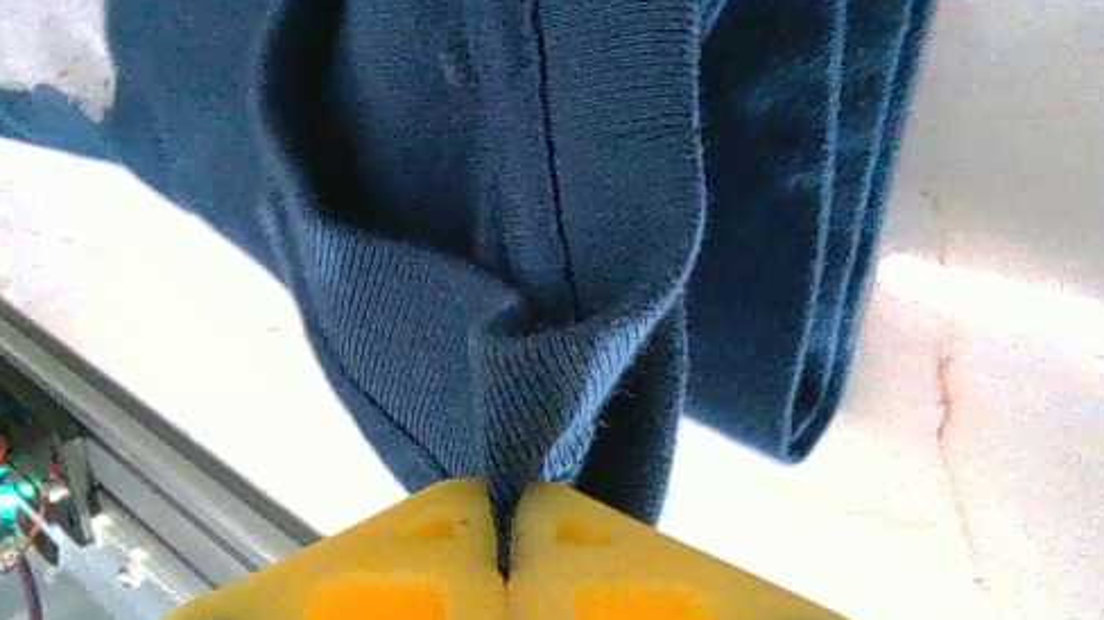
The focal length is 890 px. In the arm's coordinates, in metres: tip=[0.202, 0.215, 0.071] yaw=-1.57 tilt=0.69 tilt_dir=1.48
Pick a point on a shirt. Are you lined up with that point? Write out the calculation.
Shirt: pixel (525, 7)
Where the gripper would land if lowered straight down: (638, 417)
Offset right in the picture ≈ -0.022 m
Offset up in the picture ≈ 0.047 m
Picture right, in the arm's axes = (cos(yaw), sin(yaw)) = (cos(-1.57), sin(-1.57)) = (0.001, -1.000)
Picture up, in the arm's axes = (-sin(yaw), cos(yaw)) = (1.000, 0.001)
Move = offset right · picture right + offset up · picture up = -0.022 · (0.001, -1.000) + 0.047 · (1.000, 0.001) = (0.047, 0.022) m
New position = tip + move = (0.202, 0.215) + (0.047, 0.022) = (0.249, 0.237) m
Length of the move = √(0.047² + 0.022²) = 0.052 m
Lined up (within 0.02 m)? 0.052 ≥ 0.02, so no
